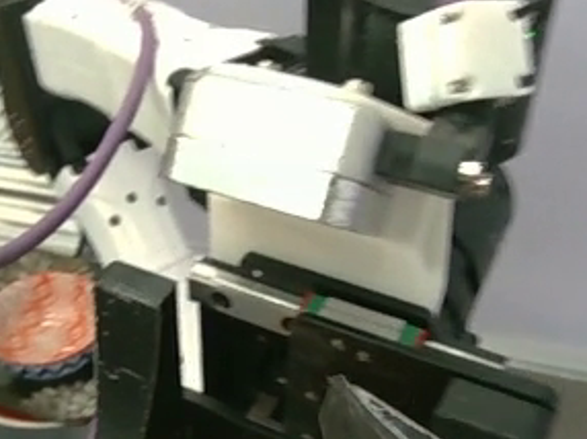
**Can you see whether the point at (152, 58) or the point at (245, 97) is farther from the camera?**
The point at (152, 58).

**Need depth of the point at (181, 261) from the camera. Answer in cm.**
About 52.8 cm.

**Depth-wise, how much farther is the point at (48, 124) than the point at (489, 72)? Answer in cm.**
About 34.4 cm.

